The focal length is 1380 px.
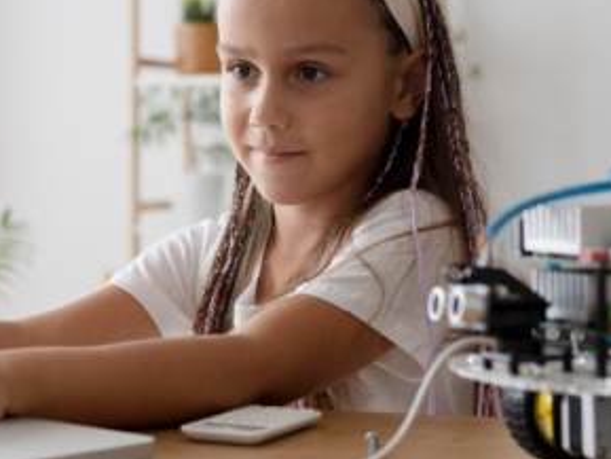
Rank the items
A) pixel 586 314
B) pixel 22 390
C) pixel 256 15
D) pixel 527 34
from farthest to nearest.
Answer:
1. pixel 527 34
2. pixel 256 15
3. pixel 22 390
4. pixel 586 314

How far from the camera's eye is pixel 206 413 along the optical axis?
95cm

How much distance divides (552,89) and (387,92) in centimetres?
208

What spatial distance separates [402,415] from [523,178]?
7.60 feet

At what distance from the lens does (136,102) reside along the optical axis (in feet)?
10.7

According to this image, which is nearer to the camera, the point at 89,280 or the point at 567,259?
the point at 567,259

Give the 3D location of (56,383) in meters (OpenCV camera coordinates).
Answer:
(-0.16, 0.10, 0.86)

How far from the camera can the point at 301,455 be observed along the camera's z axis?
31.4 inches

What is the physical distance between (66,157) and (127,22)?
0.40 metres

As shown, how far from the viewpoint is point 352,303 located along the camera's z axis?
3.55 ft

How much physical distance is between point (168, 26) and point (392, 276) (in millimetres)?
2533

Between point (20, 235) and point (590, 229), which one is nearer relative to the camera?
point (590, 229)

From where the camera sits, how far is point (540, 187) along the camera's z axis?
3.30 m

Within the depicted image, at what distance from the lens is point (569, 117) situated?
10.6 feet

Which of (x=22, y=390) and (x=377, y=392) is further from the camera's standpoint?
(x=377, y=392)

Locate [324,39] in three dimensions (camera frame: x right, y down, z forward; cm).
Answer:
(1, -16, 116)

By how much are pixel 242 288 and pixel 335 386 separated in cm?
18

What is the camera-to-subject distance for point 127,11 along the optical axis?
360 centimetres

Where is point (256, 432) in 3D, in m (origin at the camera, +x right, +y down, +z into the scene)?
(-0.03, 0.12, 0.84)

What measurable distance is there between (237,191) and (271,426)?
0.56 meters

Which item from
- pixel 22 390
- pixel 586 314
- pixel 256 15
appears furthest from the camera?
pixel 256 15

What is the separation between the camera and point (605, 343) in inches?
26.5

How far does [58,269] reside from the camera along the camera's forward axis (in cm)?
366
